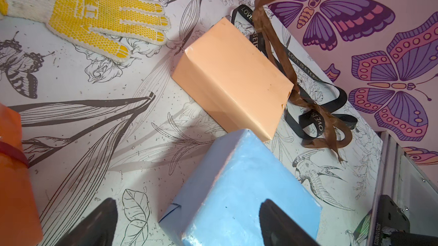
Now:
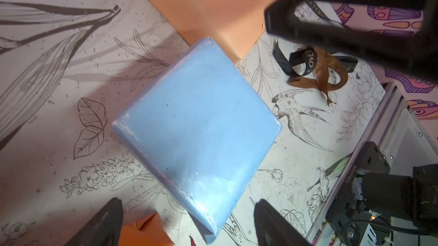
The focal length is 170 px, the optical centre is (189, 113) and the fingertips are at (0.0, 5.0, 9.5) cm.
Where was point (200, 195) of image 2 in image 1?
out of view
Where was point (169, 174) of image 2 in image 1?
out of view
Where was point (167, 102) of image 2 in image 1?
[227, 205]
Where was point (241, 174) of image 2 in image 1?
out of view
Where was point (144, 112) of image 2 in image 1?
[209, 220]
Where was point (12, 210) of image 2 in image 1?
out of view
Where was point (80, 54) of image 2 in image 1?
[123, 144]
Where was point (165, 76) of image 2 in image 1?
[219, 176]
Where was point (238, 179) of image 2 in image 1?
out of view
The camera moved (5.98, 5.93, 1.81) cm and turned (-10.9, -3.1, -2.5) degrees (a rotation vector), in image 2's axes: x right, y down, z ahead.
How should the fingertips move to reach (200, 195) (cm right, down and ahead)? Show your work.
In image 1: out of view, so can't triangulate
Depth ≈ 14.7 cm
Right of the camera ≈ 0.9 cm
Down from the camera ≈ 6.7 cm
Offset = (right, down, depth) - fingertips = (0.9, 6.7, 14.7) - (0.0, 5.0, 9.5) = (0.9, 1.7, 5.2) cm
Is that point where the fingertips would close? no
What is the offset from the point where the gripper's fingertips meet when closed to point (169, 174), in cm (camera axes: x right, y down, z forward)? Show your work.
In image 1: out of view, so can't triangulate
Depth ≈ 14.2 cm
Right of the camera ≈ -1.7 cm
Down from the camera ≈ 4.9 cm
Offset = (right, down, depth) - fingertips = (-1.7, 4.9, 14.2) - (0.0, 5.0, 9.5) = (-1.7, -0.1, 4.7) cm
Is that point where the fingertips would close? no
